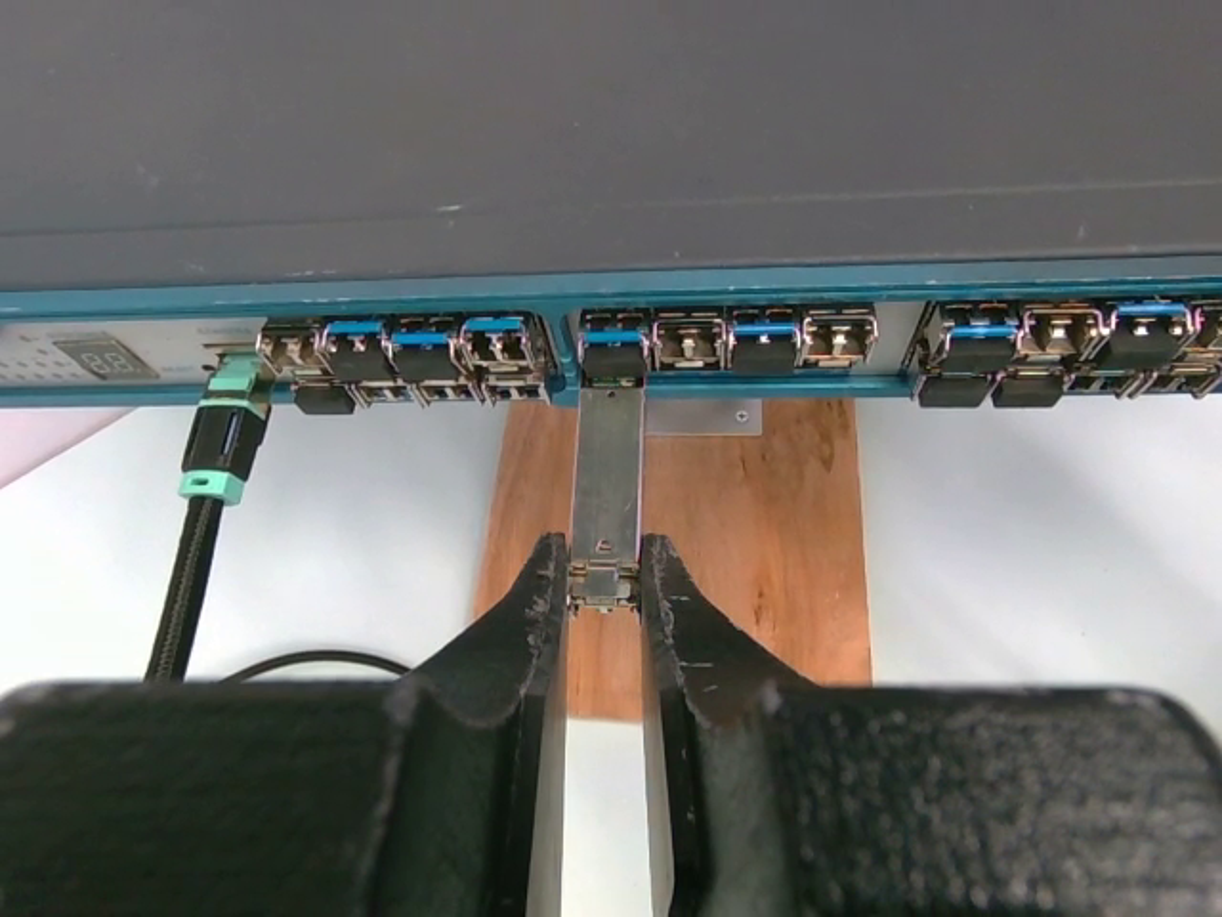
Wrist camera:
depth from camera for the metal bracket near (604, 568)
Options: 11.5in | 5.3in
5.3in

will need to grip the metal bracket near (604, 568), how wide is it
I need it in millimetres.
12mm.

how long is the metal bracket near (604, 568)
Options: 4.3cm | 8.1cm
4.3cm

